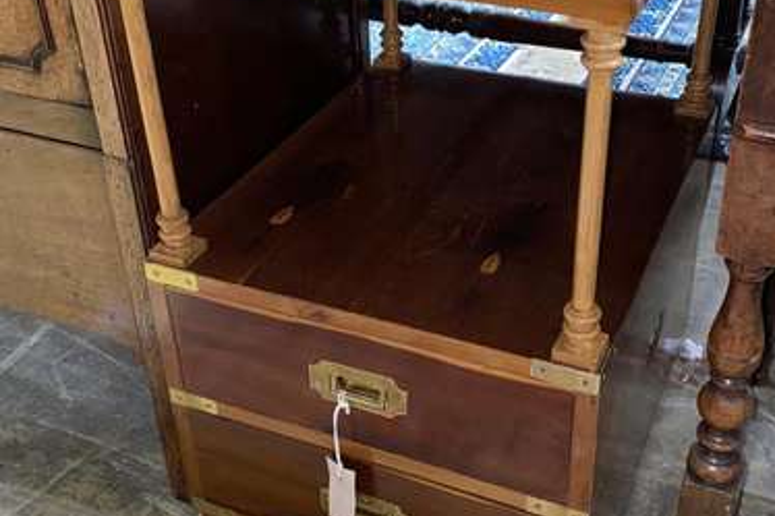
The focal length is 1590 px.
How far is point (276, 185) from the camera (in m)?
1.558
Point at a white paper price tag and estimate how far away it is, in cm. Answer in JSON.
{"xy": [342, 496], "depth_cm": 144.0}
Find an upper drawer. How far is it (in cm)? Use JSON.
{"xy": [380, 396], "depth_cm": 139.2}
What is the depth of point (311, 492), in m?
1.492
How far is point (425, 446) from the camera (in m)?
1.400
